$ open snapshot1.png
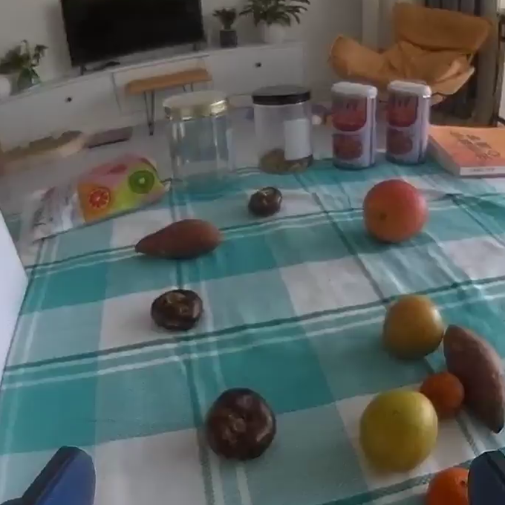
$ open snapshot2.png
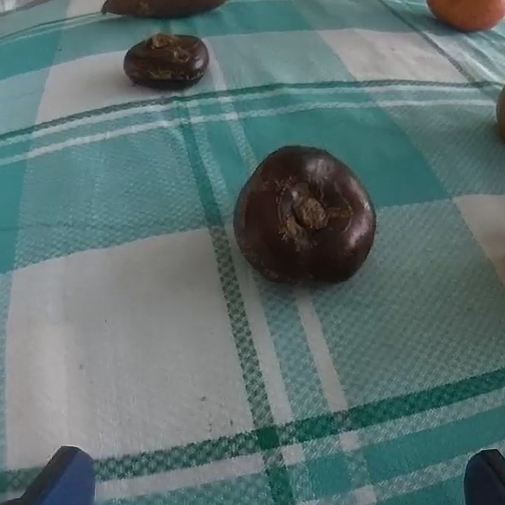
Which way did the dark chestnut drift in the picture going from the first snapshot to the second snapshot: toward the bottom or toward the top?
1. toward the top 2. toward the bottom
1

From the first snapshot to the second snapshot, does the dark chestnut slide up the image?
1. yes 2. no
1

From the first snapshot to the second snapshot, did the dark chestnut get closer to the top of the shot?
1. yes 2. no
1

